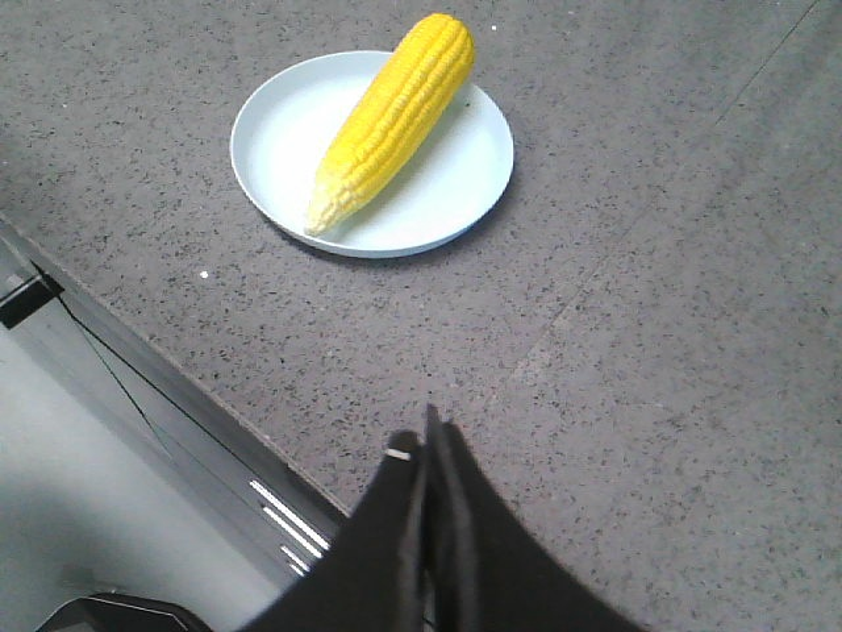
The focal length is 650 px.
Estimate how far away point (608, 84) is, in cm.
50.7
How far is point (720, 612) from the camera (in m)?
0.299
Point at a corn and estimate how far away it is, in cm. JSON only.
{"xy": [428, 66], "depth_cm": 41.5}
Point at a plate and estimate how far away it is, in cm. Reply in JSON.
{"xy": [457, 174], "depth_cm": 43.9}
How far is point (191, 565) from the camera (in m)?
1.014
